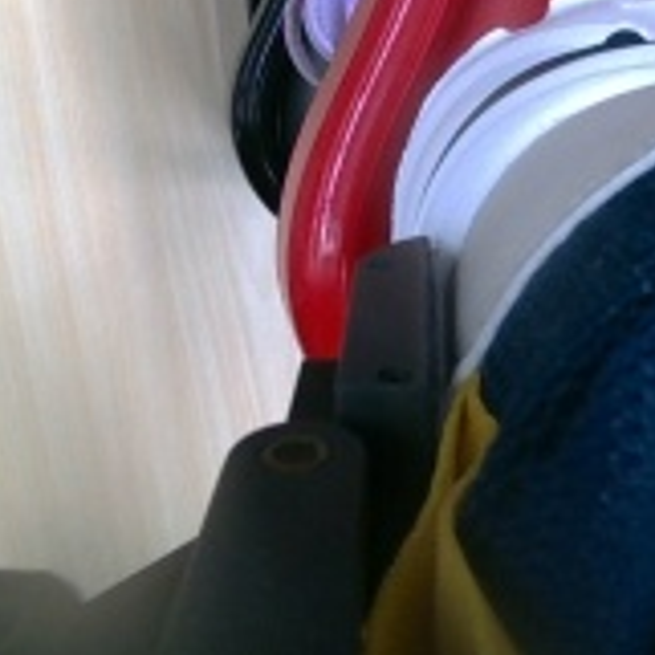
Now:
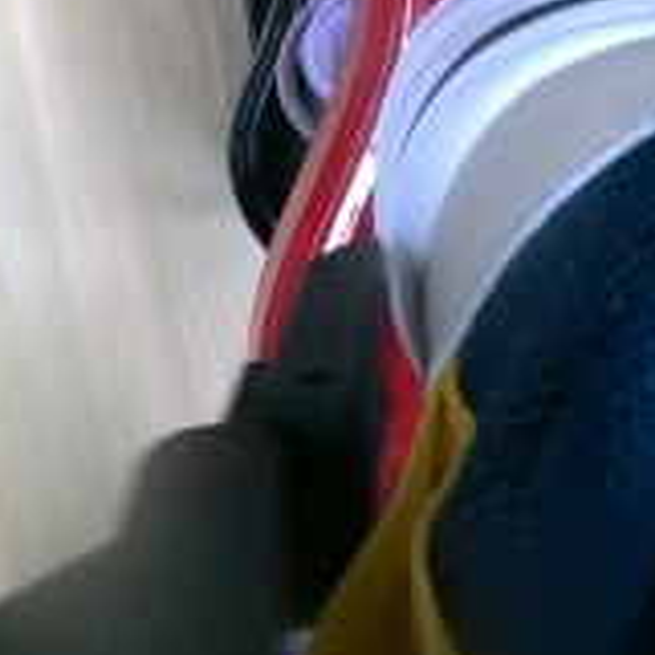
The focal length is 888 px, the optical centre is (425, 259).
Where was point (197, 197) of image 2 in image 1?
[192, 160]
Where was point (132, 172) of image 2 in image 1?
[128, 134]
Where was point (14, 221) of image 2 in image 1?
[11, 178]
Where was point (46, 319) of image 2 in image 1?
[39, 276]
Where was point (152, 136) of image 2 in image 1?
[149, 98]
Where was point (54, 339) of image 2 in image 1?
[47, 296]
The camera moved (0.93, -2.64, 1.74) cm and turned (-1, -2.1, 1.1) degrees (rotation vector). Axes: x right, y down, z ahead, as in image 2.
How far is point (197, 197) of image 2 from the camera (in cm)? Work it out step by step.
Same point in image 1: (192, 160)
Lens distortion: small
Corrected for the turn = (192, 160) rotated by (1, 2.1, -1.1) degrees = (224, 149)
Disparity in y = 149 − 197 = -48 px
Pixels from centre = 149 − 259 = -110 px
Depth = (focal length × move down − pixels from centre × move ahead) ÷ disparity = (888 × (-2.64) − (-110) × 1.74) ÷ (-48) = (-2344.32 − (-191.4)) ÷ (-48) = -2152.92 ÷ (-48) = 44.9 cm
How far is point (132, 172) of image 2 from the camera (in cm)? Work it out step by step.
Same point in image 1: (128, 134)
Lens distortion: small
Corrected for the turn = (128, 134) rotated by (1, 2.1, -1.1) degrees = (161, 125)
Disparity in y = 125 − 172 = -47 px
Pixels from centre = 125 − 259 = -134 px
Depth = (focal length × move down − pixels from centre × move ahead) ÷ disparity = (888 × (-2.64) − (-134) × 1.74) ÷ (-47) = (-2344.32 − (-233.16)) ÷ (-47) = -2111.16 ÷ (-47) = 44.9 cm
